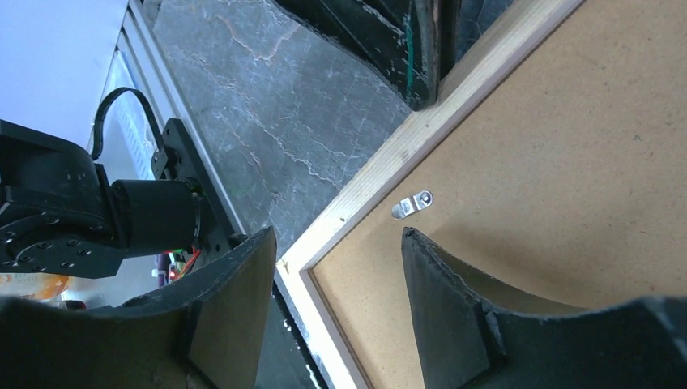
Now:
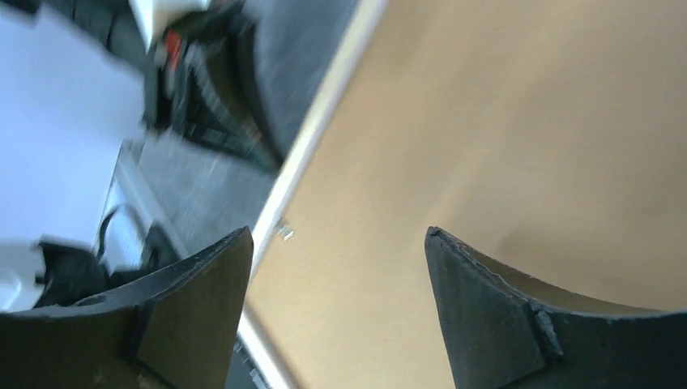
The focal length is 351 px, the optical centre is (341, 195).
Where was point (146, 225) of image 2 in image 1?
[160, 121]
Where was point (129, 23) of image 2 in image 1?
out of view
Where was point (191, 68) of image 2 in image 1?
out of view
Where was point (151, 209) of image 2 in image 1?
[169, 98]
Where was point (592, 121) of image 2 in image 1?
out of view
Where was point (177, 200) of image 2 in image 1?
[209, 92]
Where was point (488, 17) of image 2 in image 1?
out of view
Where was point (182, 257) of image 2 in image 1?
[211, 176]
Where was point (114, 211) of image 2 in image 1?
[118, 90]
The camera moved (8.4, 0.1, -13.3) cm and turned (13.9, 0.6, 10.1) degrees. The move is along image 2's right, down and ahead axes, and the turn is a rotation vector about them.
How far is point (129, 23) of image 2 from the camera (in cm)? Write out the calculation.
In image 1: out of view, so can't triangulate
Depth by eye ≈ 20.7 cm
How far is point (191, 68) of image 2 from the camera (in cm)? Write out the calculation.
In image 1: out of view, so can't triangulate
Depth by eye ≈ 20.1 cm
